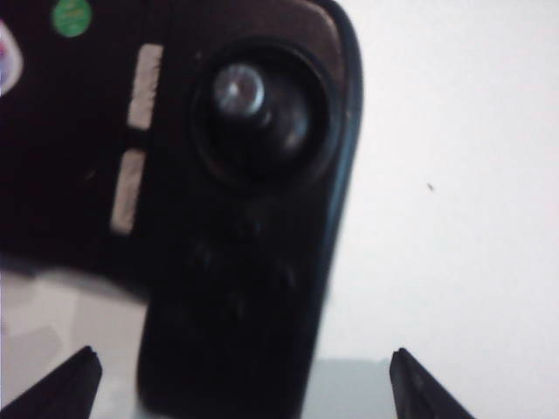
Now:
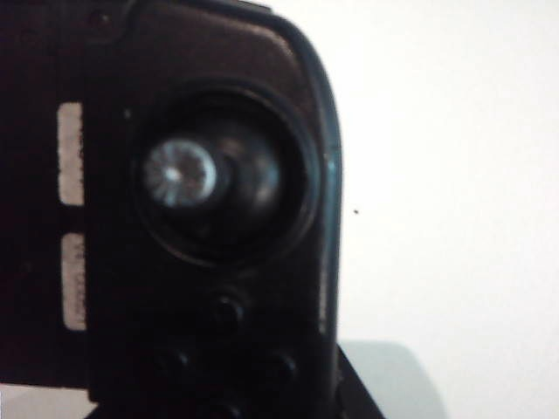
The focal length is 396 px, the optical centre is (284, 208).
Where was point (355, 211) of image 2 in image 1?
[427, 184]
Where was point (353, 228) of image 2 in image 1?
[422, 199]
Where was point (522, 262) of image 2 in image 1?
out of view
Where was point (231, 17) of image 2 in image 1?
out of view
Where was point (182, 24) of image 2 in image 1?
out of view
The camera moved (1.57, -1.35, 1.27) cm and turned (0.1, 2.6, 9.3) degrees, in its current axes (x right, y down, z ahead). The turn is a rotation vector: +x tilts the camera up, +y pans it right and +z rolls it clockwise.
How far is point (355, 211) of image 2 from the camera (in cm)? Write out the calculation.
In image 1: (427, 184)
Lens distortion: small
Corrected for the turn = (427, 184) rotated by (-0.1, -2.6, -9.3) degrees = (401, 164)
Disparity in y = 164 - 211 = -47 px
Pixels from centre = 164 - 208 = -44 px
Depth = (focal length * move down - pixels from centre * move ahead) / disparity = (396 * (-1.35) - (-44) * 1.27) / (-47) = (-534.6 - (-55.88)) / (-47) = -478.72 / (-47) = 10.2 cm
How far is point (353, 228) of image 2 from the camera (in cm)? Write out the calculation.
In image 1: (422, 199)
Lens distortion: small
Corrected for the turn = (422, 199) rotated by (-0.1, -2.6, -9.3) degrees = (399, 179)
Disparity in y = 179 - 228 = -49 px
Pixels from centre = 179 - 208 = -29 px
Depth = (focal length * move down - pixels from centre * move ahead) / disparity = (396 * (-1.35) - (-29) * 1.27) / (-49) = (-534.6 - (-36.83)) / (-49) = -497.77 / (-49) = 10.2 cm
